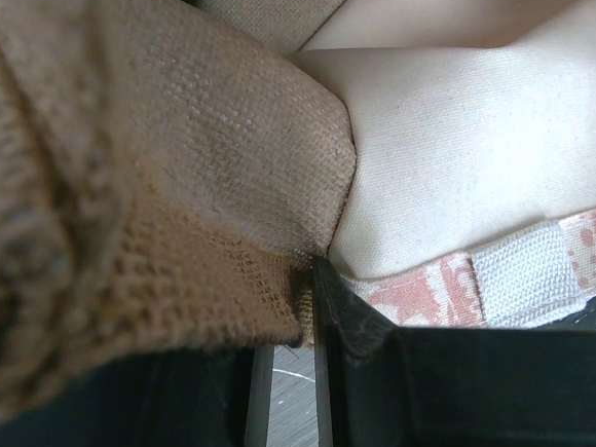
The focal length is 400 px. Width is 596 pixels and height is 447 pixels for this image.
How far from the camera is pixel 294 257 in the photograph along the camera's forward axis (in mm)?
153

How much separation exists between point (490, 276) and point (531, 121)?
2.55 inches

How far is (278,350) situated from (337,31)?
21.3 centimetres

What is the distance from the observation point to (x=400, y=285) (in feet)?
0.53

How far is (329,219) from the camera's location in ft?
0.51

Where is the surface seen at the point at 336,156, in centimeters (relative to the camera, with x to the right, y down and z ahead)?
(1.4, -2.5, 14.9)

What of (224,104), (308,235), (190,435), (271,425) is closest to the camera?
(190,435)

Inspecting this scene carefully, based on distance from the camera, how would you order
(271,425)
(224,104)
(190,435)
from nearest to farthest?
1. (190,435)
2. (224,104)
3. (271,425)

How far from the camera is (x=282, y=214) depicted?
14.6cm

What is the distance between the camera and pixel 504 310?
16.5 centimetres

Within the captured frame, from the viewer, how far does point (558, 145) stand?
161 millimetres

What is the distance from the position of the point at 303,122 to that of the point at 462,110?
6.4 cm

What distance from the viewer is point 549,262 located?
16.5 centimetres

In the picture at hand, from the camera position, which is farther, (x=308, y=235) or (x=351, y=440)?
(x=308, y=235)

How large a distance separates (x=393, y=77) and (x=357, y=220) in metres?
0.06

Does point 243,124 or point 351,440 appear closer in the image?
point 351,440

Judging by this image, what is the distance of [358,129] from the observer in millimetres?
155

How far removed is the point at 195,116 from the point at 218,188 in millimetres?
24

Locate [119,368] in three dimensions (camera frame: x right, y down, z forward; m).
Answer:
(-0.014, 0.012, 0.032)

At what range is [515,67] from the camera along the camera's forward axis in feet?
0.52

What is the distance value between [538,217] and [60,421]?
0.18 metres

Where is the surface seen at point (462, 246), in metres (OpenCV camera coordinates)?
(0.068, 0.009, 0.165)

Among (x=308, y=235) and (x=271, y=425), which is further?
(x=271, y=425)
